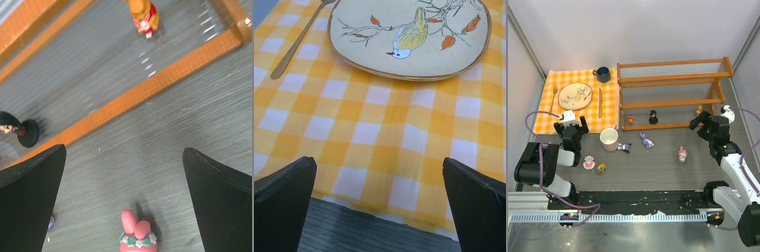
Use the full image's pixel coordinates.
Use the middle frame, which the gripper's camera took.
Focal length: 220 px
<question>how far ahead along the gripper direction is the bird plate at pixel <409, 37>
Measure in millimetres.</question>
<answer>I'd say 189 mm.</answer>
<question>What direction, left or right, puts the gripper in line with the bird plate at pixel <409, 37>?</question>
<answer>The bird plate at pixel <409, 37>? right.</answer>
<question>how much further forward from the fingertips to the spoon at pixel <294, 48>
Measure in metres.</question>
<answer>0.185 m more.</answer>
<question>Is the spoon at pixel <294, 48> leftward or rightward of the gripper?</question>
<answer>The answer is left.</answer>
